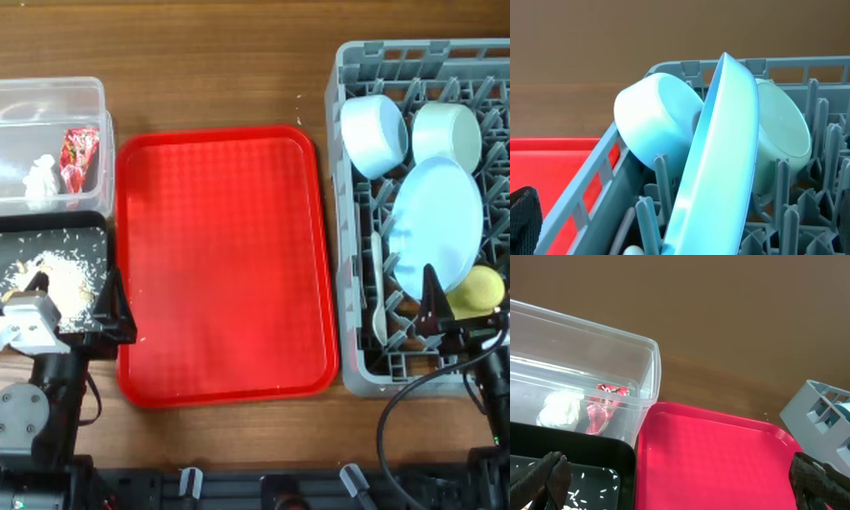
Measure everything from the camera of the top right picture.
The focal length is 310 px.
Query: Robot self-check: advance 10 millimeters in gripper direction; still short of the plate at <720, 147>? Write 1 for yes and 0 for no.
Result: 1
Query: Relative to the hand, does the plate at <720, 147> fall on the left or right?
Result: right
